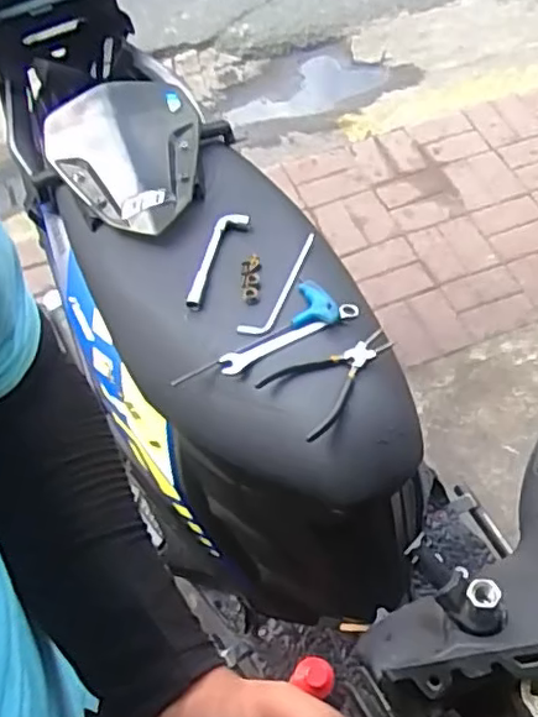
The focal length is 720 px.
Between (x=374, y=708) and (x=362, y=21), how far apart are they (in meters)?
2.637

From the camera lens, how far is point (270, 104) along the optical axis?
244.9 centimetres

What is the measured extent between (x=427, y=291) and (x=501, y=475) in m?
0.568

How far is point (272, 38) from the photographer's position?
8.702ft

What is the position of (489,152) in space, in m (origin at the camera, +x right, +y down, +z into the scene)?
(0.679, -0.633, 2.199)

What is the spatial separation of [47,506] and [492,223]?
1.863 m

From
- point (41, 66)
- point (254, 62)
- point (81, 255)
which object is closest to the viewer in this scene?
point (81, 255)

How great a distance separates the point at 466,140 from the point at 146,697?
7.115 ft

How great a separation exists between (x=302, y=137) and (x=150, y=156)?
4.377 ft

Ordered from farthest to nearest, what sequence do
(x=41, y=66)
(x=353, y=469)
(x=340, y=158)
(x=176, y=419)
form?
1. (x=340, y=158)
2. (x=41, y=66)
3. (x=176, y=419)
4. (x=353, y=469)

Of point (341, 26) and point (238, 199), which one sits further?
point (341, 26)

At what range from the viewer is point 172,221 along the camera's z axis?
95.4 centimetres

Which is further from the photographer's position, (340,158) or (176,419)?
(340,158)

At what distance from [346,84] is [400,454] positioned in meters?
2.090

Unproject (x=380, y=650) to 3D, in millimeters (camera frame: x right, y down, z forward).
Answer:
(54, 143, 341)

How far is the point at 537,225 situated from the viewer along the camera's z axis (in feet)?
6.641

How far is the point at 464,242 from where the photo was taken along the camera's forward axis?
2013 mm

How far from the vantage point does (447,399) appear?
169.9cm

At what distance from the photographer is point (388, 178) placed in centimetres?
218.0

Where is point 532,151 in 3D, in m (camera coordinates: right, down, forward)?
(0.815, -0.639, 2.198)

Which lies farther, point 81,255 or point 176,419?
point 81,255

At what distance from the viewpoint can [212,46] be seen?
8.534ft

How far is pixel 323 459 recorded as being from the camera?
0.779 metres
